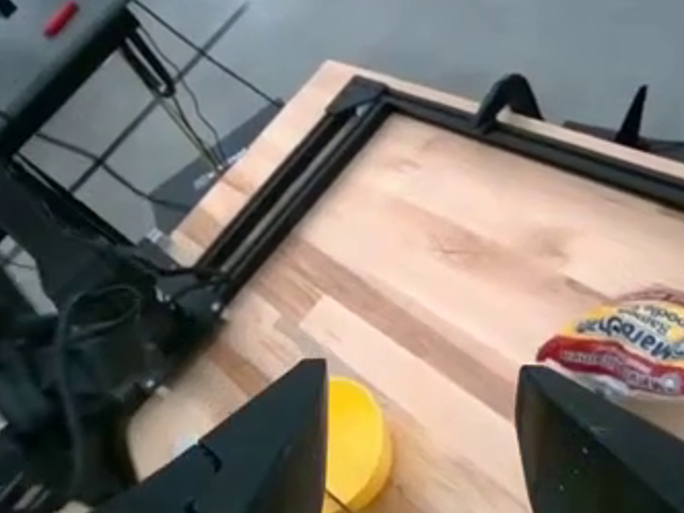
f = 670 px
[INFO] TCP lateral offset to the packet at (666, 345) (metres): 0.188 right
[INFO] the packet at (666, 345) approach-axis distance ahead of gripper (metres): 0.300
